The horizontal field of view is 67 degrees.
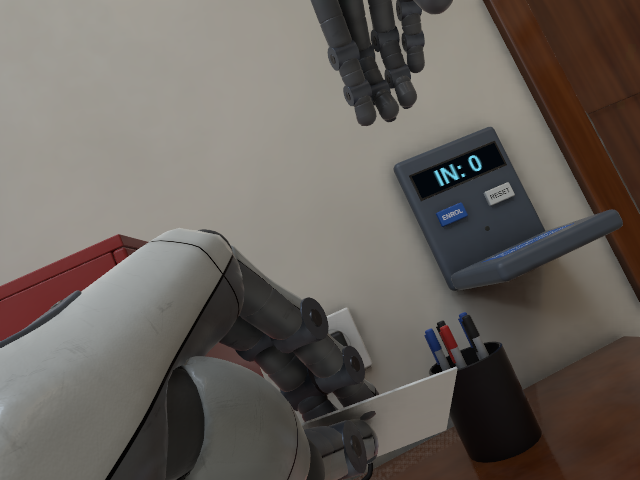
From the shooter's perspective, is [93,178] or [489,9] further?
[489,9]

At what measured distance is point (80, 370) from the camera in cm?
7.7

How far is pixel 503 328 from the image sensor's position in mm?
681

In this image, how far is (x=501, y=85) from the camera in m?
0.750

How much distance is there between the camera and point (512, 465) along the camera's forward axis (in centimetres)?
47.6

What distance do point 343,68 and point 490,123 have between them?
0.495 m

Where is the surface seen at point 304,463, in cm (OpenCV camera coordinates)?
(-0.4, 5.4, 11.6)

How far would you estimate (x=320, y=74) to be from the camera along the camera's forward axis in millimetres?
714

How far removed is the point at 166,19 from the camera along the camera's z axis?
69.9 centimetres

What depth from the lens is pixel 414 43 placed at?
326mm

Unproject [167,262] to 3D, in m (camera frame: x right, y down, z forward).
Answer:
(-0.037, 0.005, 0.116)

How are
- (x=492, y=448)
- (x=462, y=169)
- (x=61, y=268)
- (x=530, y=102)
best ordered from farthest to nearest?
1. (x=530, y=102)
2. (x=462, y=169)
3. (x=492, y=448)
4. (x=61, y=268)

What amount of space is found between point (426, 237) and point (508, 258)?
15.8 centimetres

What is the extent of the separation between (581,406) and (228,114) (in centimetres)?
57.9

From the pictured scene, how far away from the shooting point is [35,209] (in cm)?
62.9

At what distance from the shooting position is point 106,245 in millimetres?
274

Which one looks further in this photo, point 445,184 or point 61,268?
point 445,184

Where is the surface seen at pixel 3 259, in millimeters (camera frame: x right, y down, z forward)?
(-405, 25, 613)

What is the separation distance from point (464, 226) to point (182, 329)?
624 mm

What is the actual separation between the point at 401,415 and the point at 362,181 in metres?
0.527

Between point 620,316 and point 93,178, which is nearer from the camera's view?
point 93,178

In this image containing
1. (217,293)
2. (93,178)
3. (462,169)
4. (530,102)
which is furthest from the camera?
(530,102)

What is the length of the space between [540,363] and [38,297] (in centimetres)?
63.9
